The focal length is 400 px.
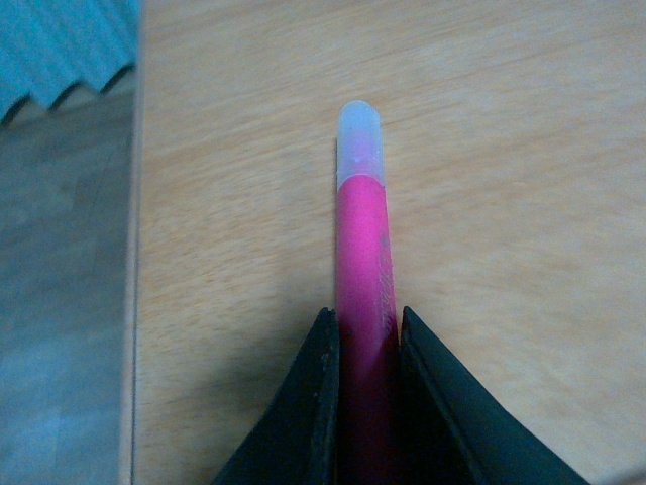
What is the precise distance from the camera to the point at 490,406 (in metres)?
0.066

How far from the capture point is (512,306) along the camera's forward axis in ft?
0.372

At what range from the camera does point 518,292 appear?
116 millimetres

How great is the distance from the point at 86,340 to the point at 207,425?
2.386ft

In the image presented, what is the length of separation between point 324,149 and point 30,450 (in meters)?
0.730

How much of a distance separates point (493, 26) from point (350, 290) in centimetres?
17.2

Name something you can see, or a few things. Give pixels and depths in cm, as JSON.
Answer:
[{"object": "pink marker", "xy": [362, 253], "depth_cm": 10.7}]

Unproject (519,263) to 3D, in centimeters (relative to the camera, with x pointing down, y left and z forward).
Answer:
(0.4, -5.9, 12.1)

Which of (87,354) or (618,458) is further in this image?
(87,354)

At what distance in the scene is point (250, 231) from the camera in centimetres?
14.1

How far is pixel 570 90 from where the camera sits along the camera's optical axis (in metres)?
0.162

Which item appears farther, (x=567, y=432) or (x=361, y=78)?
(x=361, y=78)

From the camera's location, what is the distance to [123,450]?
0.105 metres

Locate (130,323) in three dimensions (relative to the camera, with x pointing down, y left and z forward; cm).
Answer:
(2.4, 6.1, 12.7)

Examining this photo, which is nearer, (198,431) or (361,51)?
(198,431)

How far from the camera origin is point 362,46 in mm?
201

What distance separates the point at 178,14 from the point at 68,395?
2.136ft

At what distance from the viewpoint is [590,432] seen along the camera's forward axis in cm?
9.4
